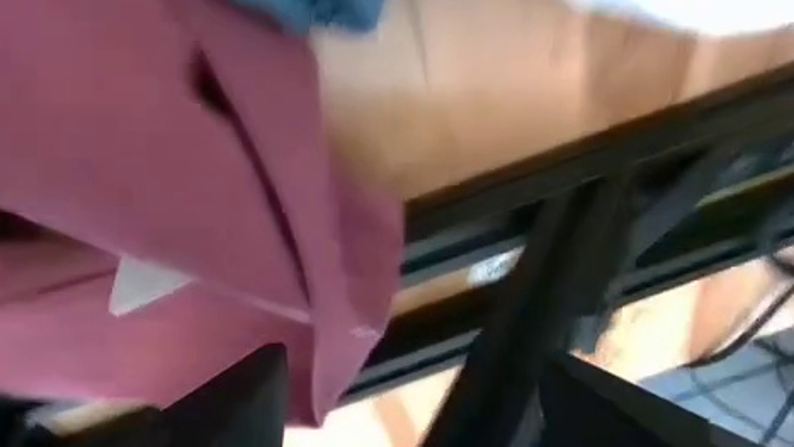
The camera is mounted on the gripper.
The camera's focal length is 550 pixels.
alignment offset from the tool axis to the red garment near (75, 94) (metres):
left 0.072 / up 0.051
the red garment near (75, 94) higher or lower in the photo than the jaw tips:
higher
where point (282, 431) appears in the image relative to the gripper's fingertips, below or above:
below
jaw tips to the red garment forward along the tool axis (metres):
0.026
